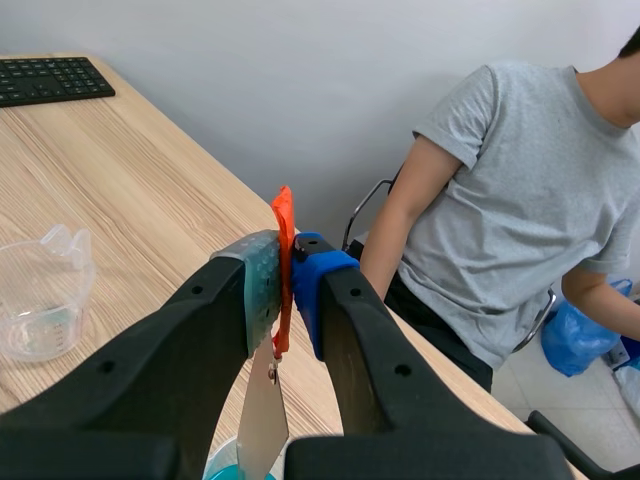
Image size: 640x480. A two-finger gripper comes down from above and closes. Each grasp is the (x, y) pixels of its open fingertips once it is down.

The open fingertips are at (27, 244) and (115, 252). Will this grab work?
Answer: Yes

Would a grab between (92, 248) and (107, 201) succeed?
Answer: No

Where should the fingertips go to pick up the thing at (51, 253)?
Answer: [[36, 251], [101, 258]]

